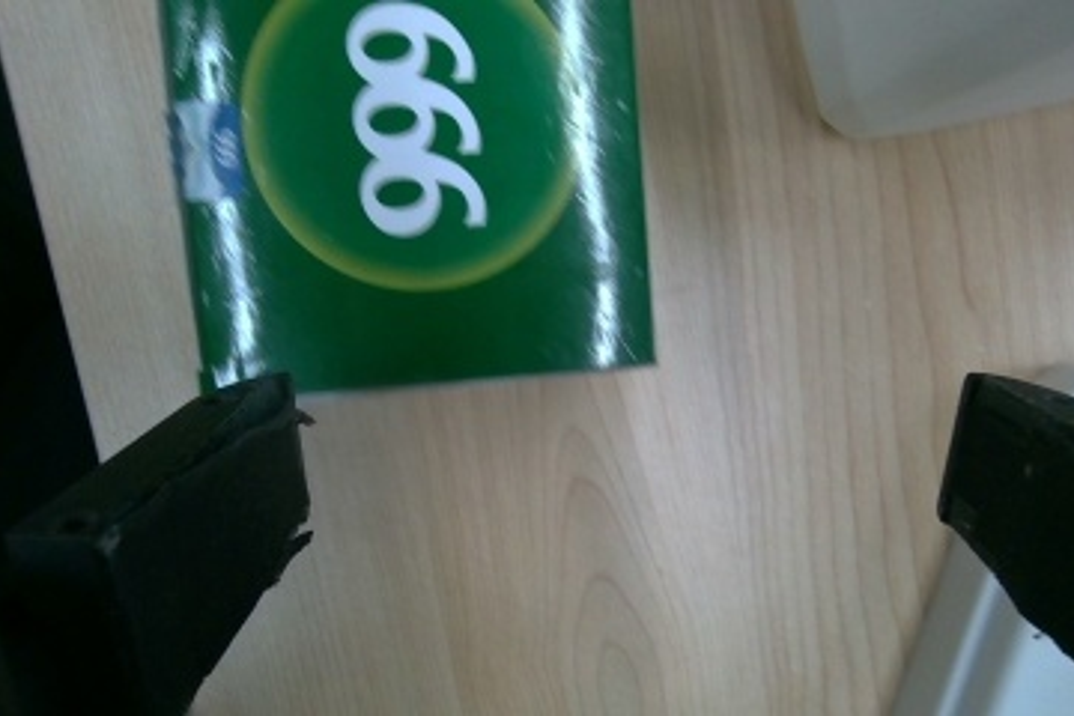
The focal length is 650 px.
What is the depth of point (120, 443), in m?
0.172
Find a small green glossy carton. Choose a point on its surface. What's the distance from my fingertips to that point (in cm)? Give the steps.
Where the fingertips would meet: at (620, 395), depth ≈ 11.2 cm
Small green glossy carton: at (404, 141), depth ≈ 10.3 cm
Forward = object depth - fingertip depth = 10.3 - 11.2 = -0.9 cm
Right of the fingertips ≈ -3.5 cm
Down from the fingertips ≈ -4.1 cm
Straight-line distance = sqrt(forward^2 + right^2 + down^2) = sqrt((-0.9)^2 + (-3.5)^2 + (-4.1)^2) = 5.5 cm
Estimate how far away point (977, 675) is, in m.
0.189
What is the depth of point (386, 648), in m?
0.184
